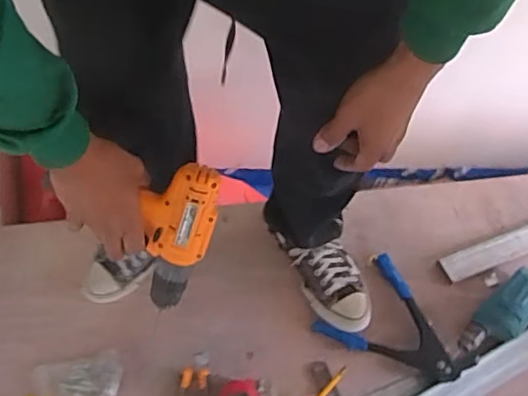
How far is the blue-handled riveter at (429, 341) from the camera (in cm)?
99.6
